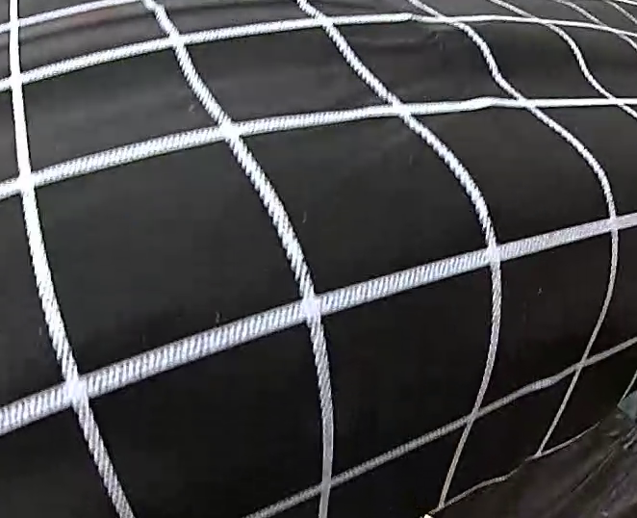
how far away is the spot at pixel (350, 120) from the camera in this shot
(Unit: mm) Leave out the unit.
144
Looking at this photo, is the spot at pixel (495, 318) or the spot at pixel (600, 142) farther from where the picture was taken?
spot at pixel (600, 142)
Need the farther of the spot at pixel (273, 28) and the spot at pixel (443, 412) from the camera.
spot at pixel (273, 28)
